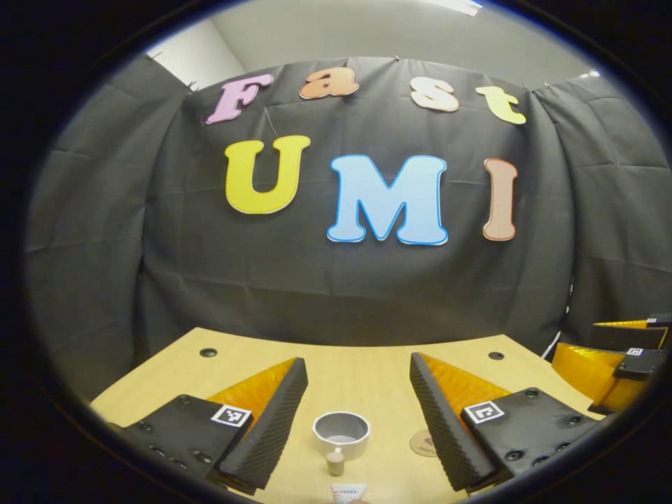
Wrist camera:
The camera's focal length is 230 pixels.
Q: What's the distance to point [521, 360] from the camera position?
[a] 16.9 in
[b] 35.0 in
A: [a]
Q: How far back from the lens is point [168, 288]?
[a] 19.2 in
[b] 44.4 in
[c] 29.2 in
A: [c]
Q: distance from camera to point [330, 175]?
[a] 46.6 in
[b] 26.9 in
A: [b]
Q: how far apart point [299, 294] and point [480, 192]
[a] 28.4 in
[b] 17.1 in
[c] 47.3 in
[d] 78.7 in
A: [a]
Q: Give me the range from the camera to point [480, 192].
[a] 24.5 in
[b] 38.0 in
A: [a]
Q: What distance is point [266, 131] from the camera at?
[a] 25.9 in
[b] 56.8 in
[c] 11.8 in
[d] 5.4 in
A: [a]
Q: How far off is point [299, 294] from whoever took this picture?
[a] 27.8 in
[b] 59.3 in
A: [a]
